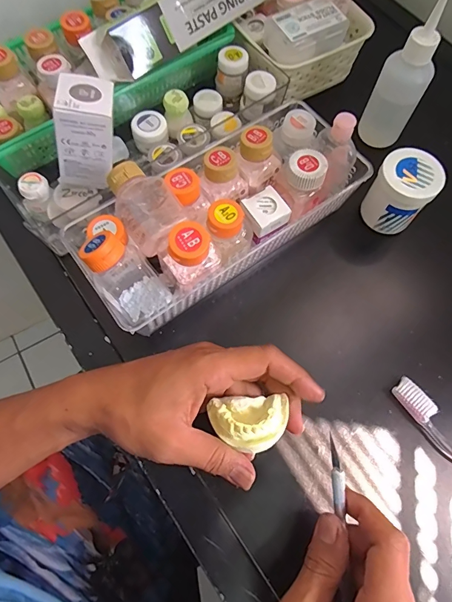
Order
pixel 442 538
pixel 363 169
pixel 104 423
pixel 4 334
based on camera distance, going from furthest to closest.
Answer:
1. pixel 4 334
2. pixel 363 169
3. pixel 442 538
4. pixel 104 423

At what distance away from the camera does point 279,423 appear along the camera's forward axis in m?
0.277

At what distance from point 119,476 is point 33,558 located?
10.3cm

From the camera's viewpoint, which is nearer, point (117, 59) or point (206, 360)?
point (206, 360)

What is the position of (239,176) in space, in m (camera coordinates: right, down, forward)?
(0.013, -0.117, 0.360)

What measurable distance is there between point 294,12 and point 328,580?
1.626ft

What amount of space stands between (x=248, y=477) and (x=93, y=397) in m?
0.122

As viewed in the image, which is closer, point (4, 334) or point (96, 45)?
point (96, 45)

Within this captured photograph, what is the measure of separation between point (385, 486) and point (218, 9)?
0.475m

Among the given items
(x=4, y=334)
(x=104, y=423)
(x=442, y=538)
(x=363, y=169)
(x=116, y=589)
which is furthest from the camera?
(x=4, y=334)

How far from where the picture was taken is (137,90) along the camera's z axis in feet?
1.313

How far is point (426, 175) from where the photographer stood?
1.125 feet

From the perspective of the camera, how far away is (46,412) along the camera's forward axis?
0.271m

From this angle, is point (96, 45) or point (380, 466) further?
point (96, 45)

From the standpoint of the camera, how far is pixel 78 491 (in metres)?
0.411

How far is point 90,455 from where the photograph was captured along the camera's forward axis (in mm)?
425

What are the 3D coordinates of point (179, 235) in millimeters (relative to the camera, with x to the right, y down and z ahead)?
(-33, -47, 276)

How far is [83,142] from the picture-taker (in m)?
0.322

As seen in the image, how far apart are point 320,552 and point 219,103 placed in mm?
419

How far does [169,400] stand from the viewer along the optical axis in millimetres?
260

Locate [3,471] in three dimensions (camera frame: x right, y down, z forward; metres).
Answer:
(-0.163, 0.125, 0.282)

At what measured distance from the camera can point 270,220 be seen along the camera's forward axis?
13.53 inches

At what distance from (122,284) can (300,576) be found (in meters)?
0.248
